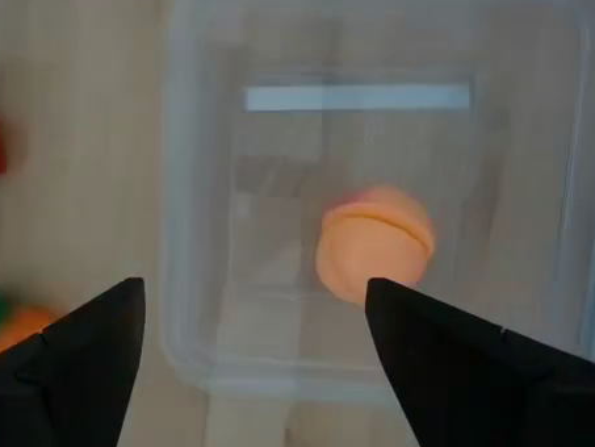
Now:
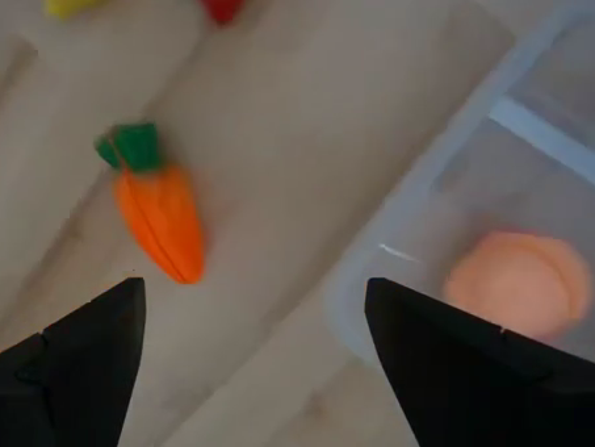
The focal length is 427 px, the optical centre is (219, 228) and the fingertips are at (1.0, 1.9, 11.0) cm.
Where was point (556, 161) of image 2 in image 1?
[328, 113]
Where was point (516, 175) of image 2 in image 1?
[308, 145]
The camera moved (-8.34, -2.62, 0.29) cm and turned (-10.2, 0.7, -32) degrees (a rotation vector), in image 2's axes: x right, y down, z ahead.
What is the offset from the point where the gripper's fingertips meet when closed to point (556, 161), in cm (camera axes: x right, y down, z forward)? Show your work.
Same point in image 1: (328, 113)
Lens distortion: small
Without the rotation = (328, 113) rotated by (10.2, -0.7, 32) degrees = (396, 111)
Shift in x = 396 − 556 = -160 px
Pixels from centre = 396 − 219 = 177 px
Depth = (focal length × move right − pixels from centre × move ahead) / shift = (427 × (-8.34) − 177 × 0.29) / (-160) = (-3561.18 − 51.33) / (-160) = -3612.51 / (-160) = 22.6 cm
Right of the camera ≈ 18.1 cm
Down from the camera ≈ -3.6 cm
From the fingertips = (right, down, depth) − fingertips = (18.1, -3.6, 22.6) − (1.0, 1.9, 11.0) = (17.1, -5.5, 11.6) cm
Is that point where the fingertips would close? no
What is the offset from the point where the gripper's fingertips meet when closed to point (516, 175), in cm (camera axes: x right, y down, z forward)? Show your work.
Same point in image 1: (308, 145)
Lens distortion: small
Without the rotation = (308, 145) rotated by (10.2, -0.7, 32) degrees = (359, 129)
Shift in x = 359 − 516 = -157 px
Pixels from centre = 359 − 219 = 140 px
Depth = (focal length × move right − pixels from centre × move ahead) / shift = (427 × (-8.34) − 140 × 0.29) / (-157) = (-3561.18 − 40.6) / (-157) = -3601.78 / (-157) = 22.9 cm
Right of the camera ≈ 16.1 cm
Down from the camera ≈ -2.9 cm
From the fingertips = (right, down, depth) − fingertips = (16.1, -2.9, 22.9) − (1.0, 1.9, 11.0) = (15.1, -4.8, 11.9) cm
Is that point where the fingertips would close? no
